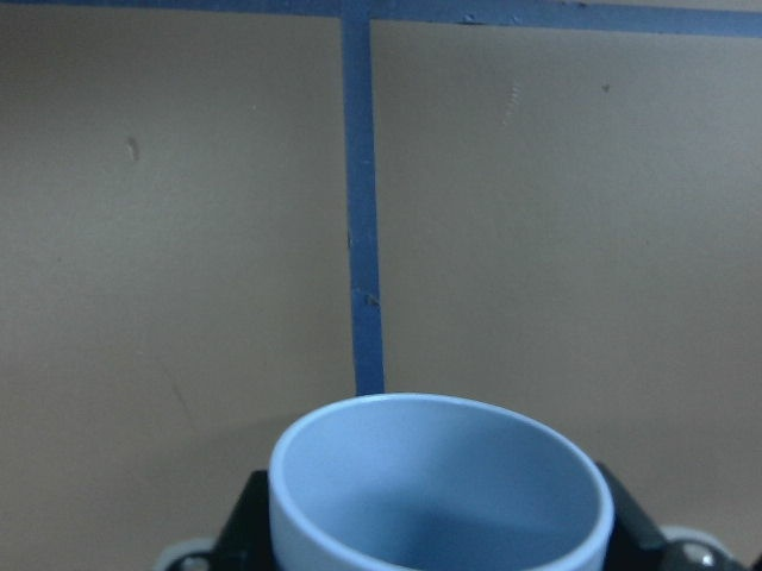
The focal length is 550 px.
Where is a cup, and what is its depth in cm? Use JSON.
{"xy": [406, 481], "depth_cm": 16.4}
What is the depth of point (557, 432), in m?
0.201
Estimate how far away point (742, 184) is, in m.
0.213
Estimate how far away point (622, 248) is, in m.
0.205
